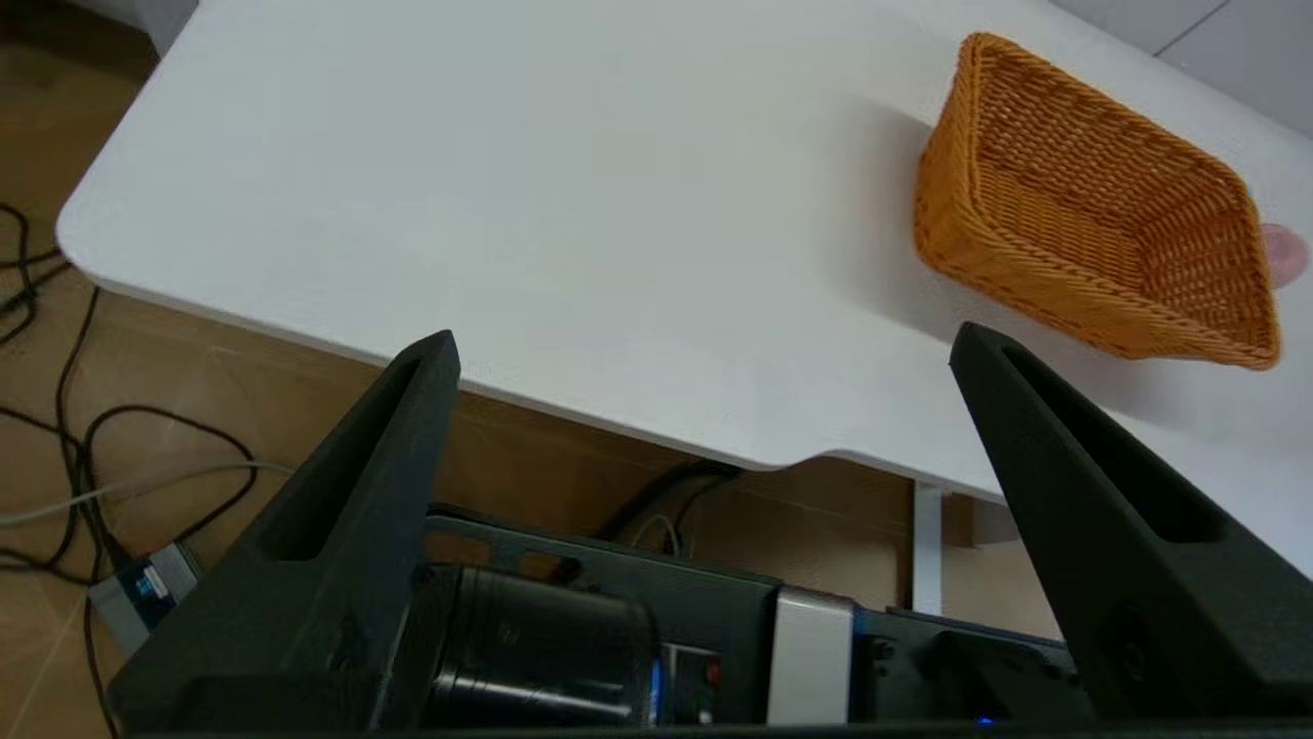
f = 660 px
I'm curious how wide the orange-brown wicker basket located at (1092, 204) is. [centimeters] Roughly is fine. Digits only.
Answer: 18
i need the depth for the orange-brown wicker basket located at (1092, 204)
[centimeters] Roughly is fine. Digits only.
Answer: 57
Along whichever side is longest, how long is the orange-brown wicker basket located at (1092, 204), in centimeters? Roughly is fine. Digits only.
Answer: 29
